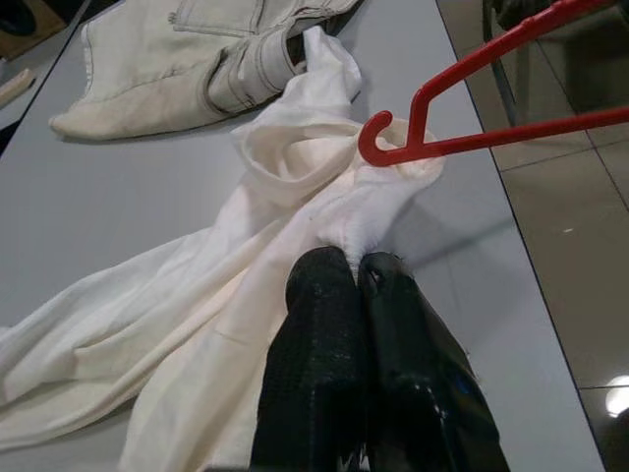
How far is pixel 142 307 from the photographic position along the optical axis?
0.895ft

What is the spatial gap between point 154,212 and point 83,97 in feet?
1.108

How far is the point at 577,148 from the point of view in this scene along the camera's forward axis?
943mm

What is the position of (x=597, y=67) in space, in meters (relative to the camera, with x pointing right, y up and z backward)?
(0.725, 0.442, -1.015)

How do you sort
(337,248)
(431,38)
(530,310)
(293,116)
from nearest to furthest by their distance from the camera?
(337,248) < (530,310) < (293,116) < (431,38)

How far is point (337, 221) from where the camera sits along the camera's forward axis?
0.098 m

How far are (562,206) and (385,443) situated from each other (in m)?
1.006

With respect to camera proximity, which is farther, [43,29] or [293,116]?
[43,29]

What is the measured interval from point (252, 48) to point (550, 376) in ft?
1.133

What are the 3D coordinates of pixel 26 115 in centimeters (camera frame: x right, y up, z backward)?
(-51.8, 21.7, -69.4)

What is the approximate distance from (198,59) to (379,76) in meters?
0.239

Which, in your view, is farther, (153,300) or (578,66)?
(578,66)

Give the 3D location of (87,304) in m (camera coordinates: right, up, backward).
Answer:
(-0.164, -0.048, -0.280)

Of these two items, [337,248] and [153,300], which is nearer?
[337,248]

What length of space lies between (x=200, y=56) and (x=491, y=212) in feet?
1.284

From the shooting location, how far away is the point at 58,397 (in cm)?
28.6

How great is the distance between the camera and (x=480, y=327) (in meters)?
0.205

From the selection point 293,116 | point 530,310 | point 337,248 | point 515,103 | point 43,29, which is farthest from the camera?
point 515,103

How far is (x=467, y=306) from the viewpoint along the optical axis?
0.213 m

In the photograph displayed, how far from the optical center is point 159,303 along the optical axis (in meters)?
0.268

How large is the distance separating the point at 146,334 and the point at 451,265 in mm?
202

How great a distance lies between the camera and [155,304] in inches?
10.67

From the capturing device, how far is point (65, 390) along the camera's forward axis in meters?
0.286
